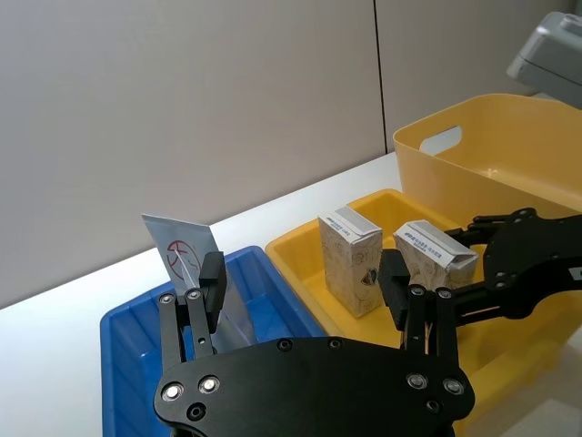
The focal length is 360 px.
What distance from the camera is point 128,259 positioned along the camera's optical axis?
0.544 meters

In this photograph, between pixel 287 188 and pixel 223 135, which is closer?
pixel 223 135

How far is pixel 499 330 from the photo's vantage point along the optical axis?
1.091ft

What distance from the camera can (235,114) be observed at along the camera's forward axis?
52.8 centimetres

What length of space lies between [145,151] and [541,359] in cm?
48.9

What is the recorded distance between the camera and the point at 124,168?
1.613ft

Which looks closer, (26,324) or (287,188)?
(26,324)

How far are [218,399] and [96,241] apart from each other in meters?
0.488

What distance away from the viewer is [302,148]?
60.7cm

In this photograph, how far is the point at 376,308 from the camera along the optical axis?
37.8cm

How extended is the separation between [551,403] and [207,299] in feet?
0.974

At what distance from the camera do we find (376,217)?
0.444 metres

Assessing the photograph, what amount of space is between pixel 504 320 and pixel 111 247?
514mm

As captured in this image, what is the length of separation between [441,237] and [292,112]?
36.4 centimetres

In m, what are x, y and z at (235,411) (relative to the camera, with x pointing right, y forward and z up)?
(-0.016, 0.104, -0.056)

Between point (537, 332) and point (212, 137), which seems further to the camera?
point (212, 137)

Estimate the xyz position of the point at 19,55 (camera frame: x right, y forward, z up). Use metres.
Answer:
(-0.298, 0.391, 0.180)

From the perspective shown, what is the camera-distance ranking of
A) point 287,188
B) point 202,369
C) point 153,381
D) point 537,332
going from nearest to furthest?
point 202,369
point 537,332
point 153,381
point 287,188

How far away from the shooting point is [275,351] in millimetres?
121

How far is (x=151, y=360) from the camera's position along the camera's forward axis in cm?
38.3

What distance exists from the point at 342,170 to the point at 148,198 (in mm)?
343

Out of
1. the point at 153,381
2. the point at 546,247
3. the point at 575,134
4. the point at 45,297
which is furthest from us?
the point at 45,297

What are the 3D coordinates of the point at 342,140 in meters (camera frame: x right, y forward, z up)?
(0.093, 0.636, 0.140)
